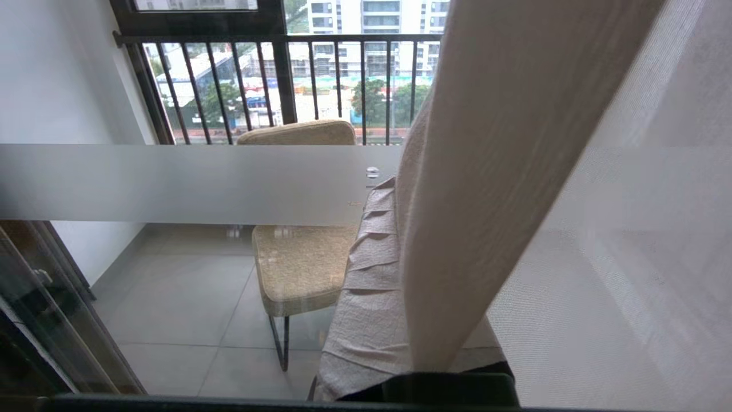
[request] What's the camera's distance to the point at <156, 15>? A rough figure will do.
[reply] 174cm
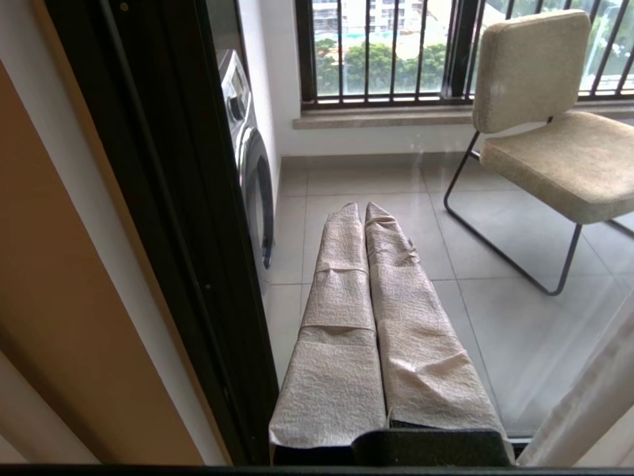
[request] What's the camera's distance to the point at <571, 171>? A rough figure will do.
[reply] 144cm
